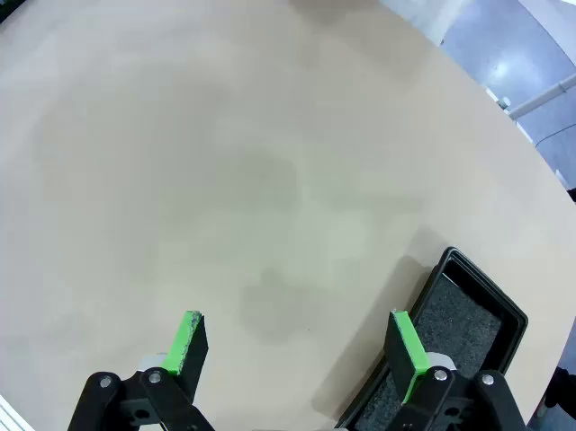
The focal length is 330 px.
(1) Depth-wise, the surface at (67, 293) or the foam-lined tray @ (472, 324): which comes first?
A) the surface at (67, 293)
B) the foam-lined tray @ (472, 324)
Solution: A) the surface at (67, 293)
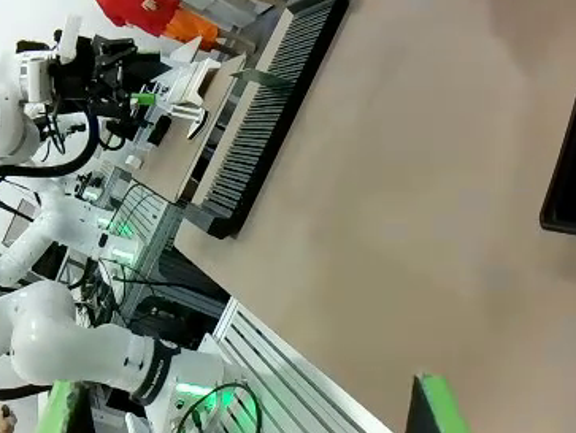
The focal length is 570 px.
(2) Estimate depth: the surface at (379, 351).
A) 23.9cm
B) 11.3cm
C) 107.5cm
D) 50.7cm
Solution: D) 50.7cm
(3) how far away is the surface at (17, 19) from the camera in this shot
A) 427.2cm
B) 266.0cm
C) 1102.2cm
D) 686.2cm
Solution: A) 427.2cm
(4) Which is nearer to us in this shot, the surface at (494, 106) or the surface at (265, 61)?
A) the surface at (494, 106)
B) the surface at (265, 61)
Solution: A) the surface at (494, 106)
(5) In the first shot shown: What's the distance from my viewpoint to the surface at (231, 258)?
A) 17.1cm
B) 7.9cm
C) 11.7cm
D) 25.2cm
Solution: D) 25.2cm
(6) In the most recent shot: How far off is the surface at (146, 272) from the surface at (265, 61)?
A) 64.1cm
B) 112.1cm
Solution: B) 112.1cm
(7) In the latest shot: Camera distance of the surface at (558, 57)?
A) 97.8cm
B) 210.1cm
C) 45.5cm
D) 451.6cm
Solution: C) 45.5cm
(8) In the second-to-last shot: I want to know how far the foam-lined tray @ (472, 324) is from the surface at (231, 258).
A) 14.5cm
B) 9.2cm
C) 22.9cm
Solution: C) 22.9cm
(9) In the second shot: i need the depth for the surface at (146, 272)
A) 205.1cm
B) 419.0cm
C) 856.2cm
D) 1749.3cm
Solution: A) 205.1cm
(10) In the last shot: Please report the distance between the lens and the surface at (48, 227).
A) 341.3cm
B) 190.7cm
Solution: B) 190.7cm
